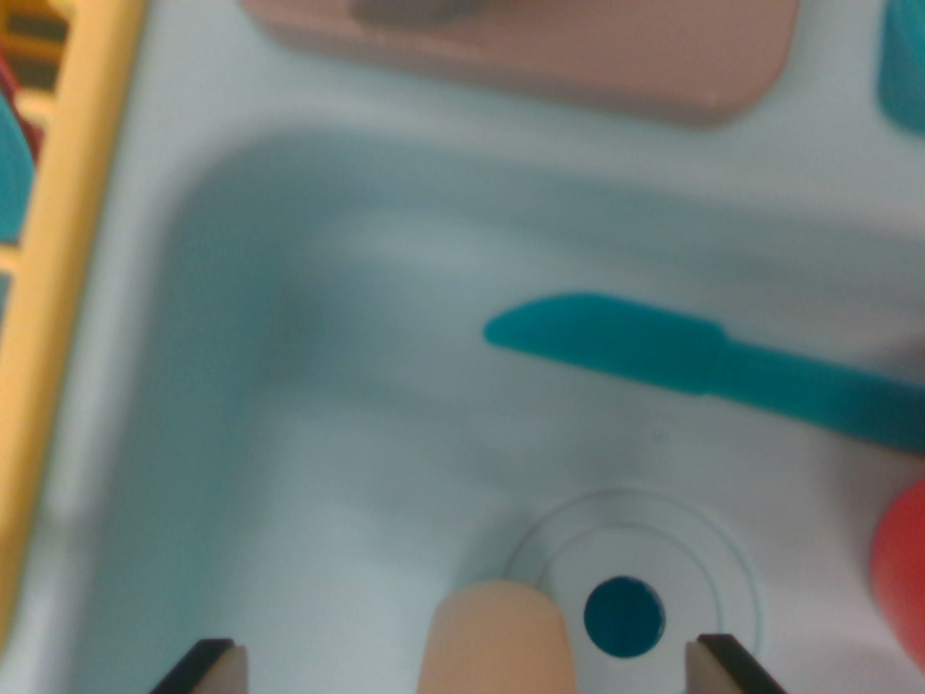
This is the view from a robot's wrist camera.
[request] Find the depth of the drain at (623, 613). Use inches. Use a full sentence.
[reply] The drain at (623, 613) appears at a camera distance of 8.0 in.
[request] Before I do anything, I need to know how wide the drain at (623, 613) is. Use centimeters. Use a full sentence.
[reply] Edge to edge, the drain at (623, 613) spans 1.8 cm.
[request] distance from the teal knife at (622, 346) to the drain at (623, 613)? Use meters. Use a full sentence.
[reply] Between the teal knife at (622, 346) and the drain at (623, 613), the distance is 0.061 m.
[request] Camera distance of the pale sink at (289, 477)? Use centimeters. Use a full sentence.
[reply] From where the picture was taken, the pale sink at (289, 477) is about 20.6 cm away.
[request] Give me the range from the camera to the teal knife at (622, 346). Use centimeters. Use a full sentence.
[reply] In this image, the depth of the teal knife at (622, 346) is roughly 20.3 cm.
